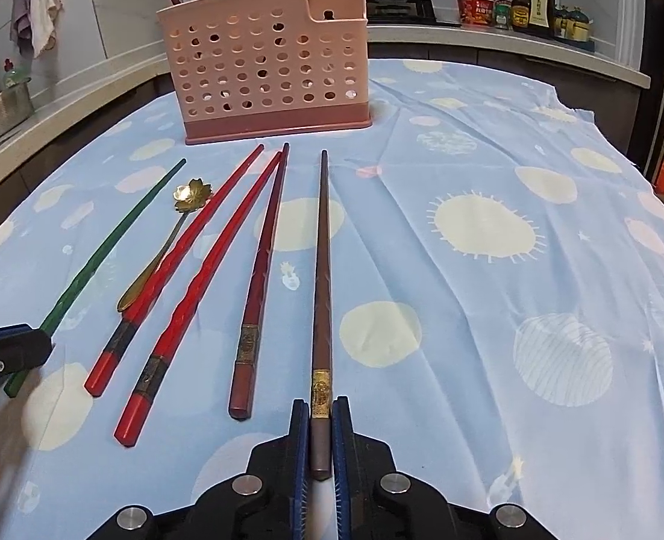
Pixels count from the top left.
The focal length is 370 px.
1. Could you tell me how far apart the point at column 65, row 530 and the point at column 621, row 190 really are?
0.409 m.
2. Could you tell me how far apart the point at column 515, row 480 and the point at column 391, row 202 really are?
0.167 m.
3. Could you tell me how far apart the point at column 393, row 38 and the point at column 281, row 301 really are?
0.803 m.
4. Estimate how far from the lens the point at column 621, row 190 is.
0.240 m.
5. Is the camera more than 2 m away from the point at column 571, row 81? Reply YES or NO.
NO.
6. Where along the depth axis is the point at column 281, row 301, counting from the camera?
0.165 m.
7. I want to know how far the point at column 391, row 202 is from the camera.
0.222 m.
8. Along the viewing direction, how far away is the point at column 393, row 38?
0.728 m.
